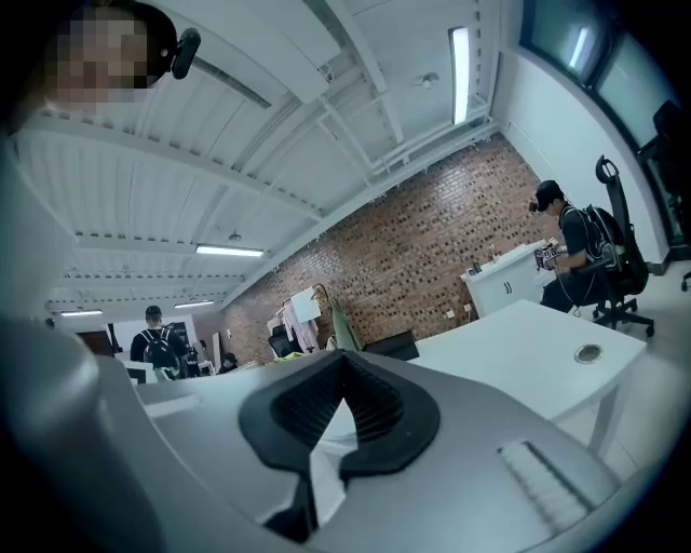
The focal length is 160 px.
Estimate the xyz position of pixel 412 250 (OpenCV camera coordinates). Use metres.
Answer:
(0.959, -0.281, 2.208)

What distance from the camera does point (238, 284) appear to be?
4.31m

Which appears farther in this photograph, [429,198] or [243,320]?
[243,320]

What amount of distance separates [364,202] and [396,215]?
0.58 meters

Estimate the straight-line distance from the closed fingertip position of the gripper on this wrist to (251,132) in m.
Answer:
2.01

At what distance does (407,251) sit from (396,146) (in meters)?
1.50

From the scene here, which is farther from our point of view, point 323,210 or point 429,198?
point 323,210

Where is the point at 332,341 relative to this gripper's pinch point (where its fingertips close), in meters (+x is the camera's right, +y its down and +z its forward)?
(-0.191, 0.996, 2.133)

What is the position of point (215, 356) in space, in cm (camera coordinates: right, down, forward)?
(-518.9, 348.1, 498.9)

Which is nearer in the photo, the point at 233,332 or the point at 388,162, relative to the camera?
the point at 388,162

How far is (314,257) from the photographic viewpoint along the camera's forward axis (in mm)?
3017

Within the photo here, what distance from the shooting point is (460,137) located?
5.577 feet

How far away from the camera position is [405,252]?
89.02 inches

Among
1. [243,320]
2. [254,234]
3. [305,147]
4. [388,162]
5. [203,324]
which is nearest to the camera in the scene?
[305,147]

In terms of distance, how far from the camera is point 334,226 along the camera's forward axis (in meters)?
2.82

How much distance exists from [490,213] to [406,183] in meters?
1.29

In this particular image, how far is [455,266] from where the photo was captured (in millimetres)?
1943

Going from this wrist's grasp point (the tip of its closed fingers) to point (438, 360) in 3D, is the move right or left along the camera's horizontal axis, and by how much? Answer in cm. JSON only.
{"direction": "right", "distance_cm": 32.5}

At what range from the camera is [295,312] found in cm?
265.6

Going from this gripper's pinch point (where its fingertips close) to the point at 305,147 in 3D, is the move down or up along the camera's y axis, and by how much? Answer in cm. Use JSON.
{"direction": "up", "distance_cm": 150.6}

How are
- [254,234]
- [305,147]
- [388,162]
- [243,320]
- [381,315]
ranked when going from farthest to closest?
1. [243,320]
2. [254,234]
3. [381,315]
4. [388,162]
5. [305,147]

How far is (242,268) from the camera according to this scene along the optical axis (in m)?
3.85

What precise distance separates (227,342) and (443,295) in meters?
6.93

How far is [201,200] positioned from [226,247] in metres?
0.79

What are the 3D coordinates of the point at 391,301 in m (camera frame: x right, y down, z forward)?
(0.683, 0.481, 2.349)

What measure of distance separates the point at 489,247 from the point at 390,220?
1.45 metres

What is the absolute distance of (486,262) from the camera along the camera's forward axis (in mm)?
1741
